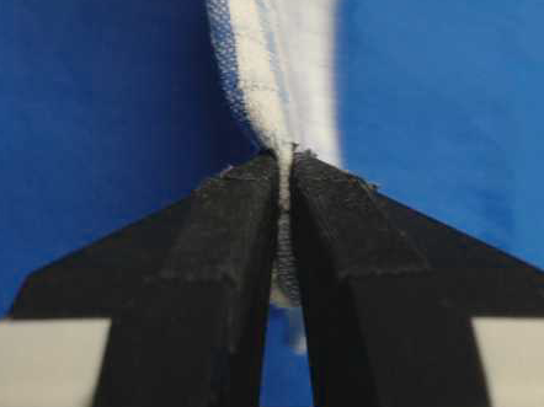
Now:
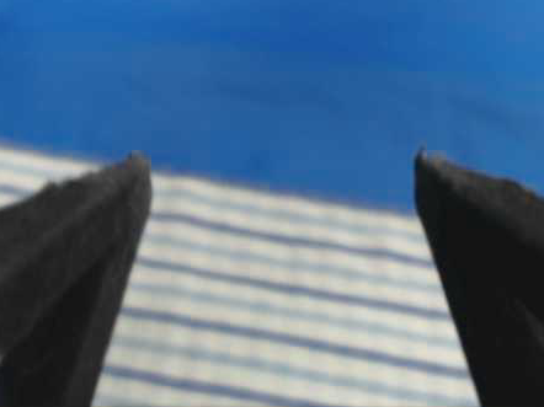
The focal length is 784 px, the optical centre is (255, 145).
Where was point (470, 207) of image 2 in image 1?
on the gripper
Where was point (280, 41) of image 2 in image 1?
out of view
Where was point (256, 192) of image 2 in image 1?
out of view
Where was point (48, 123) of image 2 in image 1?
out of view
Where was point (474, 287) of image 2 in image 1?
on the gripper
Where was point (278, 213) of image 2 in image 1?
out of view
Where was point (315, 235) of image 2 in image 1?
out of view
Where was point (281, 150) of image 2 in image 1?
out of view
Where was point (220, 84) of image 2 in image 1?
out of view
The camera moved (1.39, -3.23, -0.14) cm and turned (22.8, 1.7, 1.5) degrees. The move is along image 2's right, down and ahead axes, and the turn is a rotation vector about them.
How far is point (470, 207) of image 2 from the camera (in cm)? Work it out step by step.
In image 1: it moves with the camera, so can't triangulate
Estimated depth: about 12.3 cm
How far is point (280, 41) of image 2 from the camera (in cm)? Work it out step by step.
In image 1: out of view, so can't triangulate
Estimated depth: about 46.8 cm
